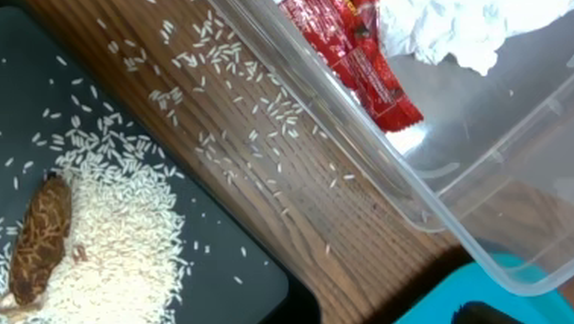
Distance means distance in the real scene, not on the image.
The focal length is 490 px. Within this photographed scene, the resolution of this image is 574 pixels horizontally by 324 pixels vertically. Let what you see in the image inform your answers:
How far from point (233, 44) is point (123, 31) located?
0.064 m

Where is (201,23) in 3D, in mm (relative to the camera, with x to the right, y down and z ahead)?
(-50, -80, 281)

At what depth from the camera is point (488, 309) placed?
3.72 inches

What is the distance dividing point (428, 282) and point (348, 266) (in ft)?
0.190

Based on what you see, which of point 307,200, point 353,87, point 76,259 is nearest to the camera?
point 353,87

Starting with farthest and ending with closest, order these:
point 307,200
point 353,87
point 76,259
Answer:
point 307,200, point 76,259, point 353,87

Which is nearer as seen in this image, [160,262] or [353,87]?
[353,87]

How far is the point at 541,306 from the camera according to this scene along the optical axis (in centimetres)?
36.1

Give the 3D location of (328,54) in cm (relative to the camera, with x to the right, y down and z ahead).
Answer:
(2.1, -5.6, 25.8)

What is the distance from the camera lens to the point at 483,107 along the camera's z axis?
32.5cm

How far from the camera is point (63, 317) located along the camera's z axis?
293mm

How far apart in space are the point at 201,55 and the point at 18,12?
4.14 inches

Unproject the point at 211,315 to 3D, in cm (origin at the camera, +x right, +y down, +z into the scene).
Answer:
(-4.9, 9.8, 31.6)

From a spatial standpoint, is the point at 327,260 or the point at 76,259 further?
the point at 327,260

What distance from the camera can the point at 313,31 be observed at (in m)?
0.257

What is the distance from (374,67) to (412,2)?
3.8cm

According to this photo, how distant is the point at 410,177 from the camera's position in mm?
215

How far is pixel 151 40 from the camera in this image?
27.7 centimetres

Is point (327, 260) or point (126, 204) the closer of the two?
point (126, 204)

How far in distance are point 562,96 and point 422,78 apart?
0.093 m

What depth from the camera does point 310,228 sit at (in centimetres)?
32.1

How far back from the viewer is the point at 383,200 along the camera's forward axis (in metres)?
0.328

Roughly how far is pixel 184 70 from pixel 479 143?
190 millimetres
